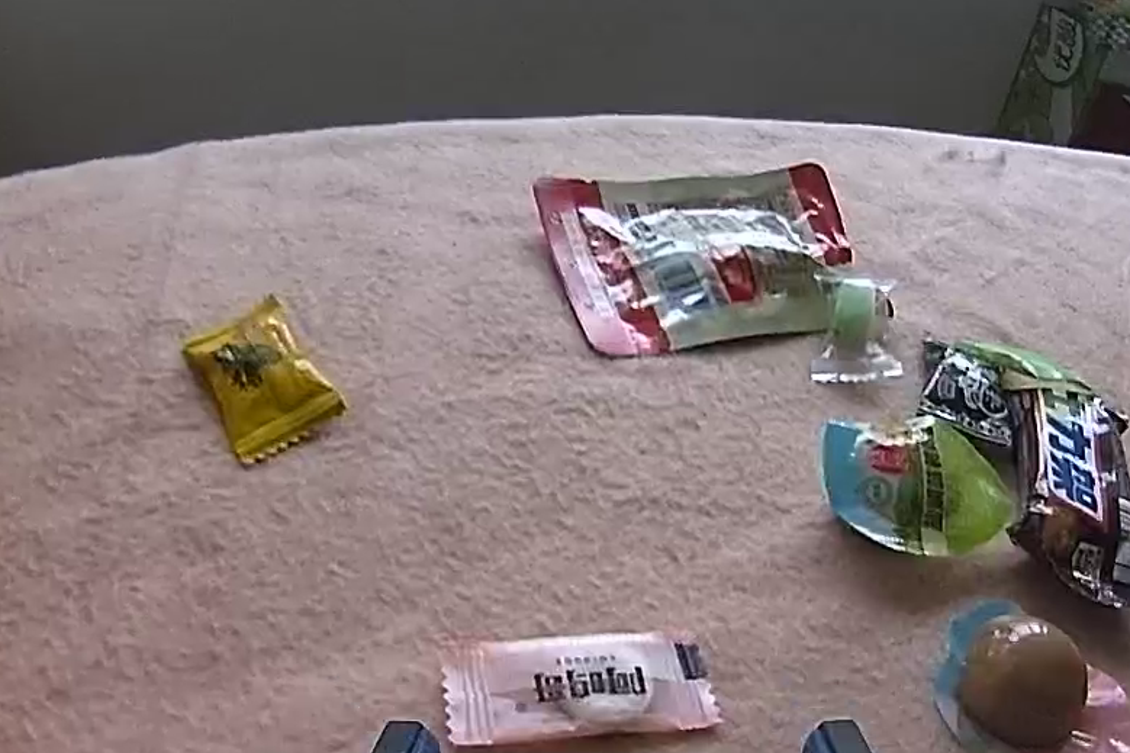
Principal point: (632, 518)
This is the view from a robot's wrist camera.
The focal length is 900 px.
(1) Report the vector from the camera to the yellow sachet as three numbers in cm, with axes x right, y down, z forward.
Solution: (-8.6, -3.2, 20.0)
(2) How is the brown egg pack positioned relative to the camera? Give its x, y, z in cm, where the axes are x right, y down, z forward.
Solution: (8.0, 3.5, 16.4)
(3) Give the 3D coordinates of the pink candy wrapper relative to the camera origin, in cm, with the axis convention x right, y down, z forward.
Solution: (-0.8, 3.2, 16.0)
